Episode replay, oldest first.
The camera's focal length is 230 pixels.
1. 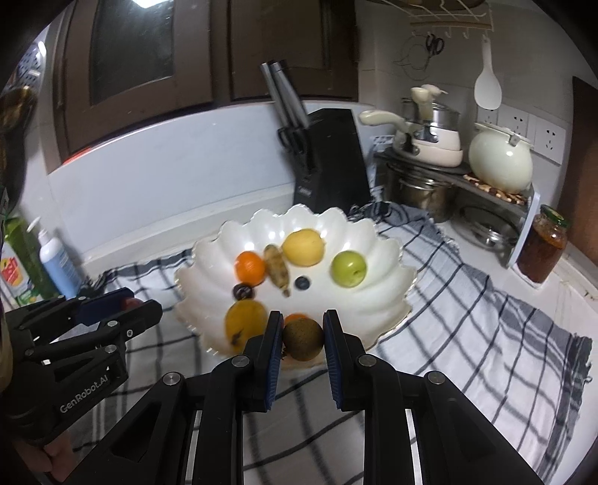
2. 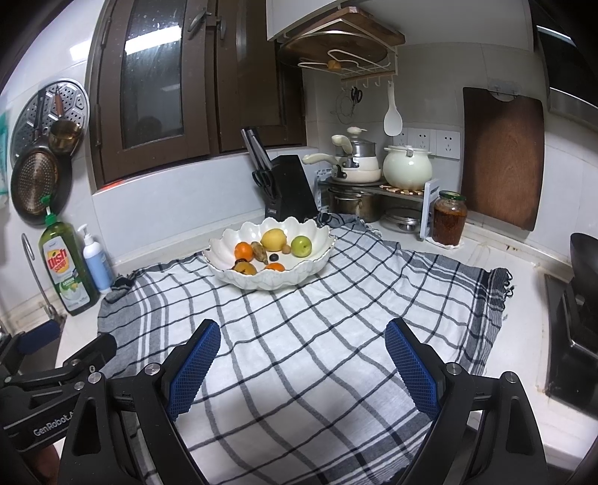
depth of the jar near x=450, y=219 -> About 528 millimeters.
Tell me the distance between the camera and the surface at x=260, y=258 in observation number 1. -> About 308 millimeters.
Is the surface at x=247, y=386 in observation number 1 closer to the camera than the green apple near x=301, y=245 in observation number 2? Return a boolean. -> True
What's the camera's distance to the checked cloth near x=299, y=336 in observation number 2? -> About 332 millimeters.
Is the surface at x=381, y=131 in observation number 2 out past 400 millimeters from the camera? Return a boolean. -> True
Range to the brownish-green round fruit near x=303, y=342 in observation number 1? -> About 107 millimeters.
